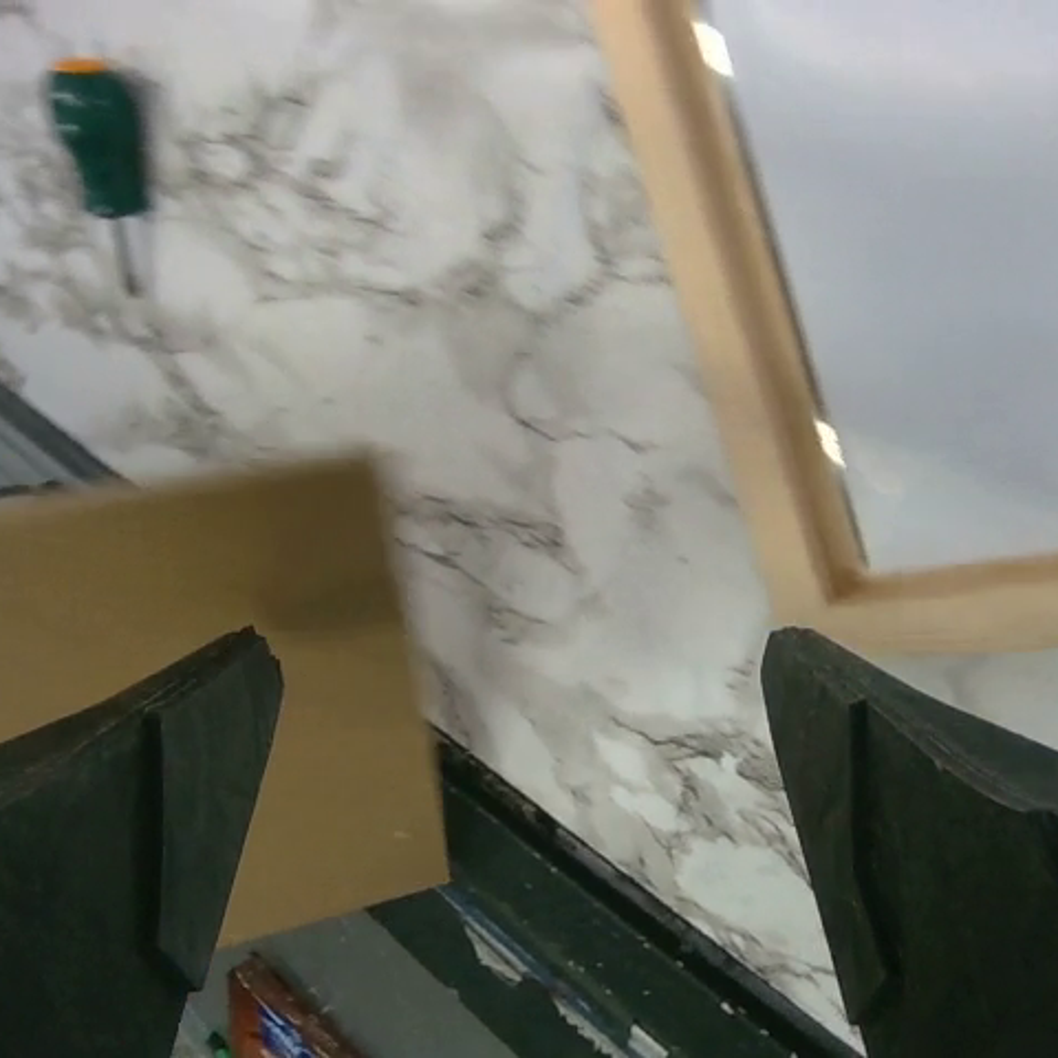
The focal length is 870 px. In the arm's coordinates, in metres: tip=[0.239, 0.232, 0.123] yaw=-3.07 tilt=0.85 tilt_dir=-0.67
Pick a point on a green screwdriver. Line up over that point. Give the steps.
Green screwdriver: pixel (95, 109)
Spot straight below the gripper: (767, 516)
Gap right in the image: about -0.300 m
Gap up in the image: about 0.118 m
Image right, in the arm's axes = (cos(yaw), sin(yaw)) = (cos(-3.07), sin(-3.07)) = (-0.997, -0.072)
Image up, in the arm's axes = (-sin(yaw), cos(yaw)) = (0.072, -0.997)
Move = gap right * image right + gap up * image up = -0.300 * (-0.997, -0.072) + 0.118 * (0.072, -0.997) = (0.308, -0.096) m
Target = tip + move = (0.239, 0.232) + (0.308, -0.096) = (0.547, 0.136) m
Length of the move = sqrt(0.308^2 + (-0.096)^2) = 0.323 m
Already lined up (within 0.02 m)? 0.323 >= 0.02, so no
